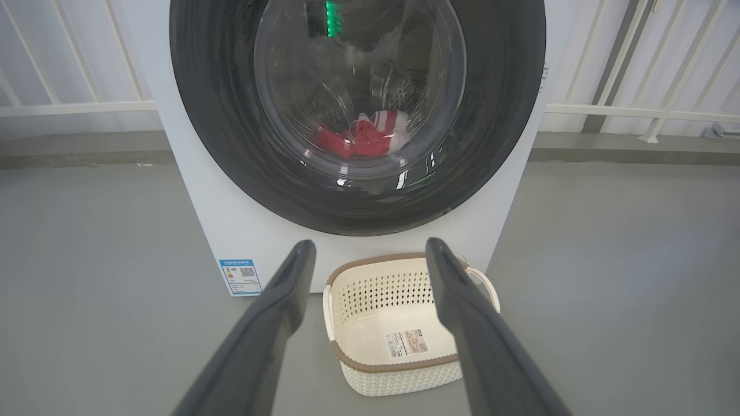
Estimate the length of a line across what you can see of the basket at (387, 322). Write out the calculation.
Real span ≈ 23.6 cm
Edge pixels: (373, 258), (403, 393)
Apparent span = √((403 − 373)² + (393 − 258)²) = 138 px
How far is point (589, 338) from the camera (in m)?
0.568
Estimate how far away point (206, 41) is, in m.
0.332
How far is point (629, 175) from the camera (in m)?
1.105
